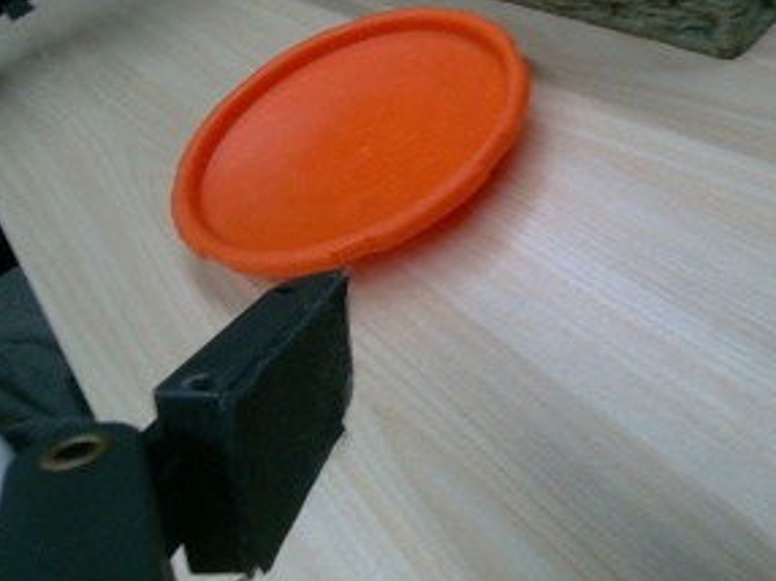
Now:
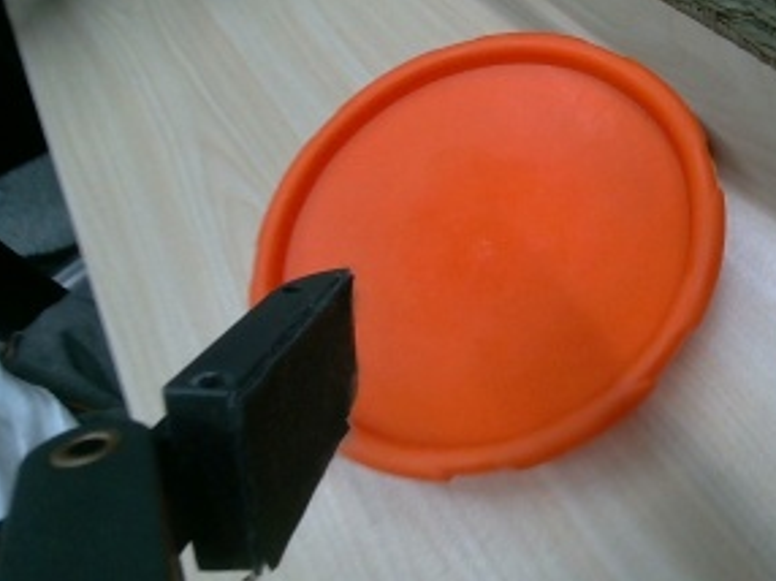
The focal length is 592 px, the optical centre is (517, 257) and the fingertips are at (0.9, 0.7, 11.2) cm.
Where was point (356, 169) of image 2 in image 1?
[257, 124]
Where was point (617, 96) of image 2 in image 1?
[456, 38]
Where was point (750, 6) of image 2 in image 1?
out of view
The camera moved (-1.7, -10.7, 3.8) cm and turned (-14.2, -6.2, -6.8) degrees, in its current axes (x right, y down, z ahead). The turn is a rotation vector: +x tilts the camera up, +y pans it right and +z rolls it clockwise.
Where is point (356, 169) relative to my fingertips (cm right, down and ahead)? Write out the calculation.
Same point in image 1: (257, 124)
Lens distortion: small
With the camera's turn undone = (257, 124) rotated by (14.2, 6.2, 6.8) degrees = (336, -62)
Parallax in y = -62 - 169 = -231 px
Pixels from centre = -62 - 257 = -319 px
Depth = (focal length * move down - pixels from centre * move ahead) / parallax = (592 * (-10.7) - (-319) * 3.8) / (-231) = (-6334.4 - (-1212.2)) / (-231) = -5122.2 / (-231) = 22.2 cm
Right of the camera = (x - centre x) * depth / focal length = (356 - 517) * 22.2 / 592 = -6.0 cm
Down from the camera = (y - centre y) * depth / focal length = (169 - 257) * 22.2 / 592 = -3.3 cm
Offset = (right, down, depth) - fingertips = (-6.0, -3.3, 22.2) - (0.9, 0.7, 11.2) = (-6.9, -4.0, 11.0) cm
If I closed now, would that point be between the fingertips? no
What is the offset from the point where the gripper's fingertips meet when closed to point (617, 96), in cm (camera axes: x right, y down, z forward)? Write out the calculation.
Same point in image 1: (456, 38)
Lens distortion: small
With the camera's turn undone = (456, 38) rotated by (14.2, 6.2, 6.8) degrees = (556, -151)
Parallax in y = -151 - 96 = -247 px
Pixels from centre = -151 - 257 = -408 px
Depth = (focal length * move down - pixels from centre * move ahead) / parallax = (592 * (-10.7) - (-408) * 3.8) / (-247) = (-6334.4 - (-1550.4)) / (-247) = -4784 / (-247) = 19.4 cm
Right of the camera = (x - centre x) * depth / focal length = (617 - 517) * 19.4 / 592 = 3.3 cm
Down from the camera = (y - centre y) * depth / focal length = (96 - 257) * 19.4 / 592 = -5.3 cm
Offset = (right, down, depth) - fingertips = (3.3, -5.3, 19.4) - (0.9, 0.7, 11.2) = (2.4, -6.0, 8.2) cm
If I closed now, would that point be between the fingertips? no
